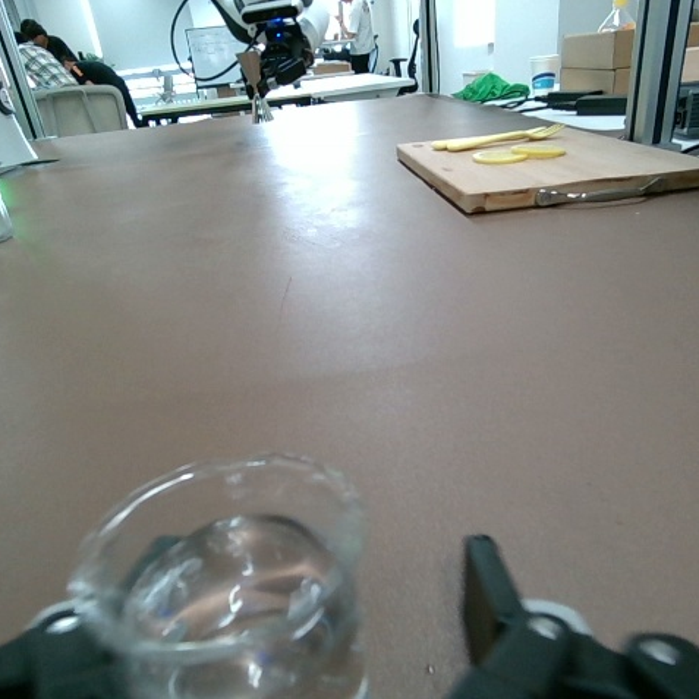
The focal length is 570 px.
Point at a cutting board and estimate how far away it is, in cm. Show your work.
Pixel: (601, 167)
Edges: (422, 179), (684, 155)
Apparent size = √((684 − 422)² + (179 − 155)²) = 263 px
Actual size ≈ 25.4 cm
Depth = focal length × actual size / apparent size = 570 × 25.4 / 263 = 55.0 cm
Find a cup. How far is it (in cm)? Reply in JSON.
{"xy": [214, 581], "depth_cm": 13.9}
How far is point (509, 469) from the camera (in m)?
0.19
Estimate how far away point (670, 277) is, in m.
0.33
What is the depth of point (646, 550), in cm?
15.9
